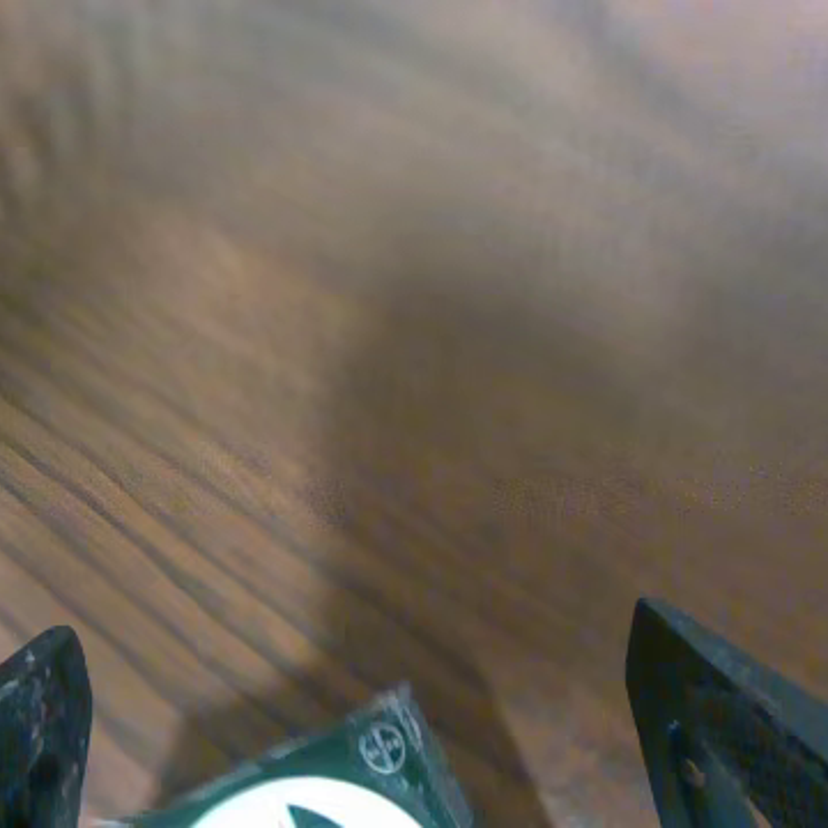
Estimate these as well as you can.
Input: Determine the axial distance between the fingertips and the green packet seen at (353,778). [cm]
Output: 1.6 centimetres
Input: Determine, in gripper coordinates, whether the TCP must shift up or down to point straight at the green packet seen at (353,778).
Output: down
